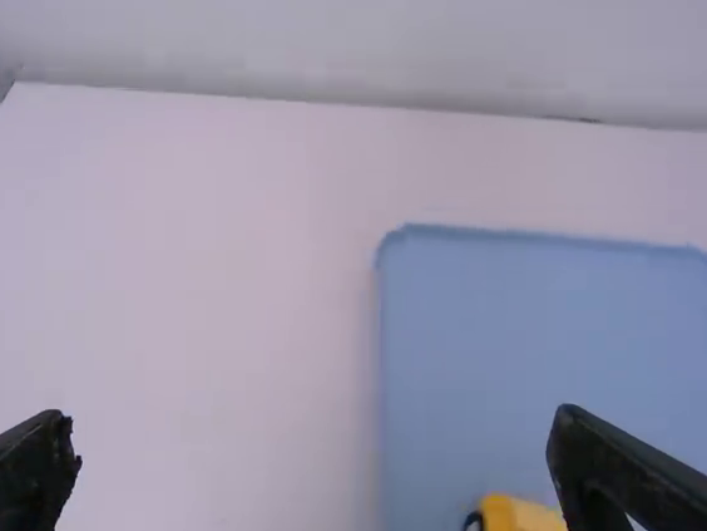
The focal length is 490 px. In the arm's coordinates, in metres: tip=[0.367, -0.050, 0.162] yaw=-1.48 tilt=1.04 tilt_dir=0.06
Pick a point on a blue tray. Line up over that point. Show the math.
Blue tray: pixel (468, 350)
Going straight down, the gripper lands at: (295, 528)
Gap right in the picture ~ 0.111 m
Gap up in the picture ~ 0.101 m
Picture right, in the arm's axes = (cos(yaw), sin(yaw)) = (cos(-1.48), sin(-1.48)) = (0.091, -0.996)
Picture up, in the arm's axes = (-sin(yaw), cos(yaw)) = (0.996, 0.091)
Move = gap right * picture right + gap up * picture up = 0.111 * (0.091, -0.996) + 0.101 * (0.996, 0.091) = (0.111, -0.101) m
New position = tip + move = (0.367, -0.050) + (0.111, -0.101) = (0.478, -0.151) m
Distance to move = sqrt(0.111**2 + (-0.101)**2) = 0.150 m
Lined up before the move (within 0.02 m)? 0.150 >= 0.02, so no
